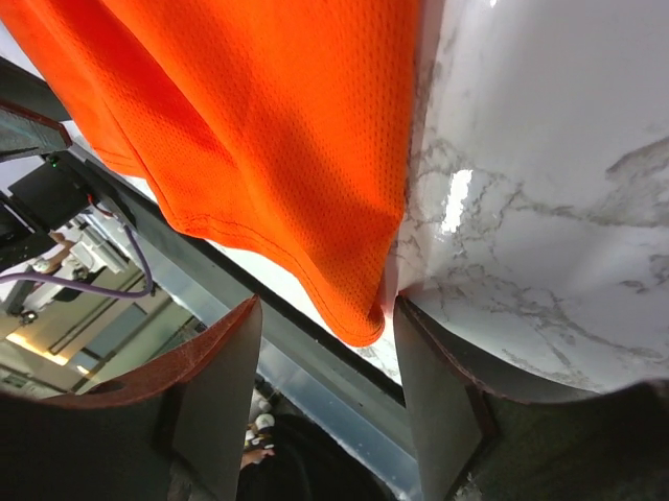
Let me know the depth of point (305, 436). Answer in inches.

37.8

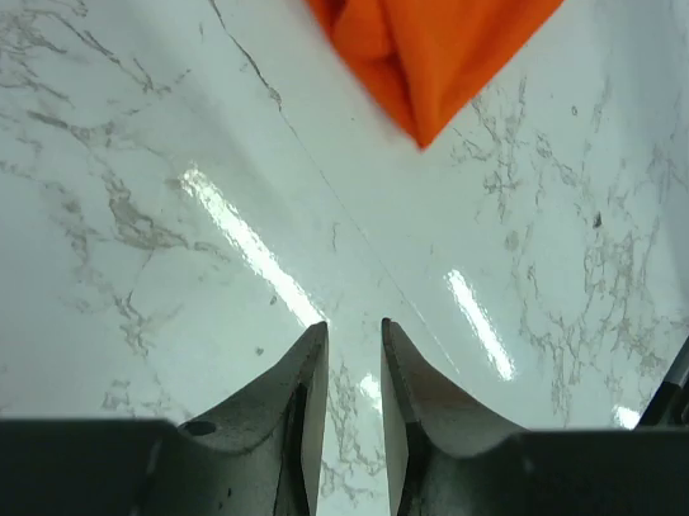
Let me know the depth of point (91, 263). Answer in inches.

6.7

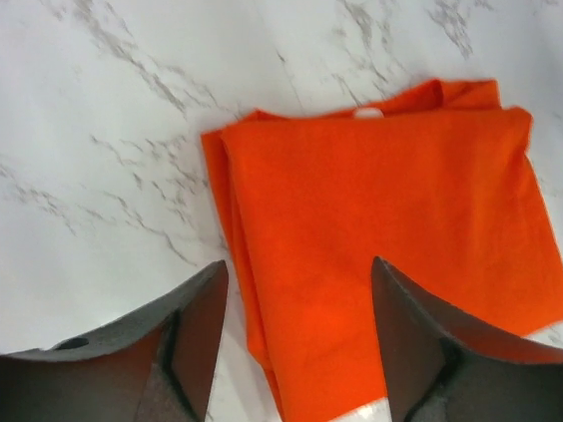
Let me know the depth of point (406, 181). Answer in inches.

10.2

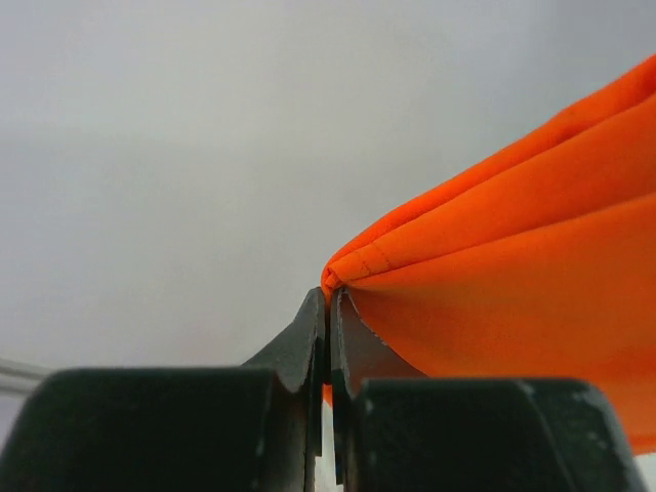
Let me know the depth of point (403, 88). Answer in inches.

16.7

